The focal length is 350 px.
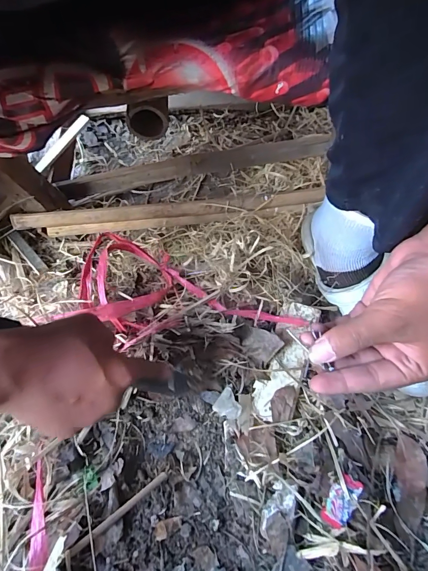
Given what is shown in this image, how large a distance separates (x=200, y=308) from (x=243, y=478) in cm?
19.8

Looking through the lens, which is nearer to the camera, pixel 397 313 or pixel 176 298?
pixel 397 313

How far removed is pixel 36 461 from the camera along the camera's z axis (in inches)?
13.67

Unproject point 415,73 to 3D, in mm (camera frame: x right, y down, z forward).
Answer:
(105, -111, 181)

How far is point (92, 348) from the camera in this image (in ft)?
0.920

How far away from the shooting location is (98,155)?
0.659m

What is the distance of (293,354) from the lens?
41.5 centimetres

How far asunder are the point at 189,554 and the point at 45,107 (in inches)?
18.42

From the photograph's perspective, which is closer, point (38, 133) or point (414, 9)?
point (414, 9)

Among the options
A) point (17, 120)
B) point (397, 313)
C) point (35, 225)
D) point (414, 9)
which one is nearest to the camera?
point (414, 9)

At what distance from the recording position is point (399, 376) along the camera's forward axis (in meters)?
0.253

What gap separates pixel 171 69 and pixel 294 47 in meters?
0.110

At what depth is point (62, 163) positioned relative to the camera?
581mm

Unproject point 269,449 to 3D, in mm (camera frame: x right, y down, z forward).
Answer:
(59, 174, 367)

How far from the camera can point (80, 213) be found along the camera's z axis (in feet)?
1.545

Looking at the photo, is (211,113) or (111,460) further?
(211,113)

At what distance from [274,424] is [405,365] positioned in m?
0.181

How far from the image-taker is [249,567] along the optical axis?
0.345m

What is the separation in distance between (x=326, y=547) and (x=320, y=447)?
0.085 meters

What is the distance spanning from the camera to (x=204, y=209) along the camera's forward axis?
0.489m

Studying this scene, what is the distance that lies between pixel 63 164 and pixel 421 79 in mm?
550

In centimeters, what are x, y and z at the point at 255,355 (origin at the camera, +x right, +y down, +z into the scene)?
(5.0, 8.3, 41.0)

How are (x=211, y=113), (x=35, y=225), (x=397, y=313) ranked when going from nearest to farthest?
(x=397, y=313), (x=35, y=225), (x=211, y=113)
